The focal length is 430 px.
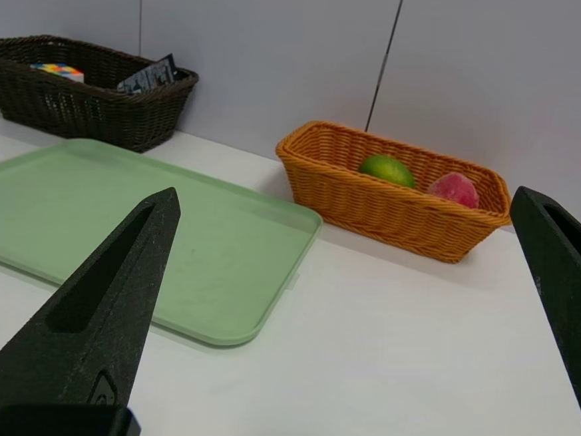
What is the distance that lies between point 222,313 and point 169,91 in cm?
36.7

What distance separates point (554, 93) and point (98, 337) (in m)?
0.643

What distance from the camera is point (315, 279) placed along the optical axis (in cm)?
45.0

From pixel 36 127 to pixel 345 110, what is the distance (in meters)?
0.461

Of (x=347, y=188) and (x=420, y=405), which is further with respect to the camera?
(x=347, y=188)

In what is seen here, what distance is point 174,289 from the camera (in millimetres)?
395

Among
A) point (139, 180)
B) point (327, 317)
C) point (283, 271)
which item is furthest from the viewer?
point (139, 180)

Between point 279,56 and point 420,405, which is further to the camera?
point 279,56

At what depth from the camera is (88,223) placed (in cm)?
46.2

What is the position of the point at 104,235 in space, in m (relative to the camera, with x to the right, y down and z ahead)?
(-0.191, 0.018, 0.449)

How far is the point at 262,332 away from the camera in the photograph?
14.56 inches

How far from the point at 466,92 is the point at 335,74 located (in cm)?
18.8

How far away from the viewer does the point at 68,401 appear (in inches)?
2.49

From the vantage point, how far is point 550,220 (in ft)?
0.322

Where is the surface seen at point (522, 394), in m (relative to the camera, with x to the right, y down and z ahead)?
(0.197, 0.150, 0.356)

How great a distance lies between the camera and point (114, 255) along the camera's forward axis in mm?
92

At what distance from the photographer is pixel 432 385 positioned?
349 millimetres

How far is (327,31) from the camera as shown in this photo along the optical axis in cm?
61.8

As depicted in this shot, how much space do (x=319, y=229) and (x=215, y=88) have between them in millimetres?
334

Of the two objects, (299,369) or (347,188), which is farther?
(347,188)

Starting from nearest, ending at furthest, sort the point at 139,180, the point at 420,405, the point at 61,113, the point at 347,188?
the point at 420,405
the point at 347,188
the point at 139,180
the point at 61,113

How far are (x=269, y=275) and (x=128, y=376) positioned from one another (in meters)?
0.352

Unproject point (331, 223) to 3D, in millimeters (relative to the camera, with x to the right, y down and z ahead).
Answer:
(54, 8, 563)
